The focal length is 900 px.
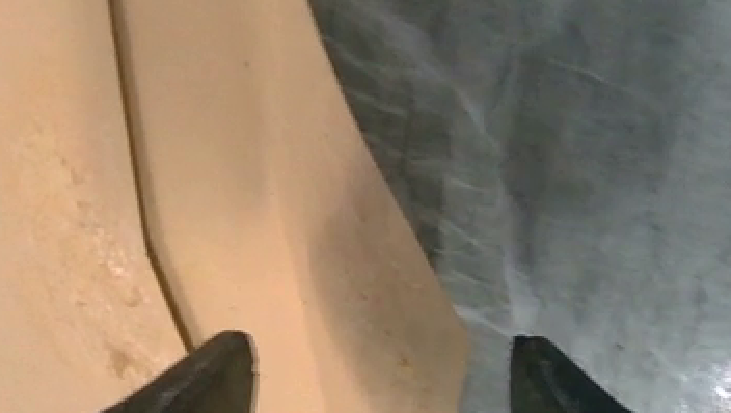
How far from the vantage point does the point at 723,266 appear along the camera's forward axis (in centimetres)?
15.6

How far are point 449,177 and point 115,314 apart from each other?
7.9 centimetres

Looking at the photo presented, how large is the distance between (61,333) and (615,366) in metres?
0.12

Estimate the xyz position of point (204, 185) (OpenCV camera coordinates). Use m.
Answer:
(-0.031, -0.004, 0.175)

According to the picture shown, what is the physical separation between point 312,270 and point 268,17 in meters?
0.05

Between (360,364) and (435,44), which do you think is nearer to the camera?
(435,44)

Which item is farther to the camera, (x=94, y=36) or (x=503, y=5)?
(x=94, y=36)

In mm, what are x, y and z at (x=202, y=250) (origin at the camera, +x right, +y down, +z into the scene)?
(-32, 9, 181)

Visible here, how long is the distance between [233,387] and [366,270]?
4.5 cm

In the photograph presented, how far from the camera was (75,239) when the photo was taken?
0.614 ft

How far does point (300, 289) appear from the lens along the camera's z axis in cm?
17.9

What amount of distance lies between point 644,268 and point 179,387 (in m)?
0.09

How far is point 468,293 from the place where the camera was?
170mm

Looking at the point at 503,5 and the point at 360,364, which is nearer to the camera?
the point at 503,5

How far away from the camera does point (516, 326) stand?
0.17m

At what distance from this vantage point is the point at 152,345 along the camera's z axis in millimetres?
192

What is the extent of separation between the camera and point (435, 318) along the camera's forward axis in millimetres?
173

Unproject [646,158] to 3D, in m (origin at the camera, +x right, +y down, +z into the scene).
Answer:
(0.048, -0.008, 0.152)

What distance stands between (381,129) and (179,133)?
39mm

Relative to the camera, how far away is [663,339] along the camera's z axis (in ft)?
0.54

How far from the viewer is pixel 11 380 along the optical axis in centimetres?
20.6
